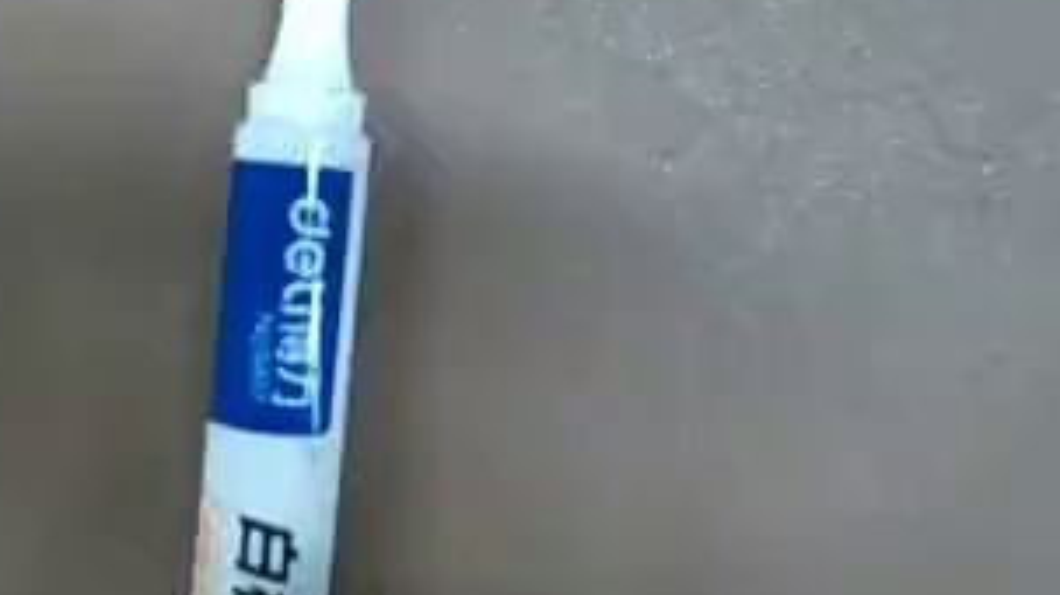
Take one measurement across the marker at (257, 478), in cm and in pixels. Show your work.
Physical span ≈ 1.5 cm
Endpoints: (203, 474), (339, 486)
Span in pixels = √((339 - 203)² + (486 - 474)²) = 137 px
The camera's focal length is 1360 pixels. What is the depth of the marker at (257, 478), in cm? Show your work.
Depth = focal length × physical span / span in pixels = 1360 × 1.5 / 137 = 14.9 cm
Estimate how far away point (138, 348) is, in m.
0.155
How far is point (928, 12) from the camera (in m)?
0.148
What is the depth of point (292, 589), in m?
0.144
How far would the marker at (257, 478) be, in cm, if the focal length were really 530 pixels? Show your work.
Depth = focal length × physical span / span in pixels = 530 × 1.5 / 137 = 5.8 cm
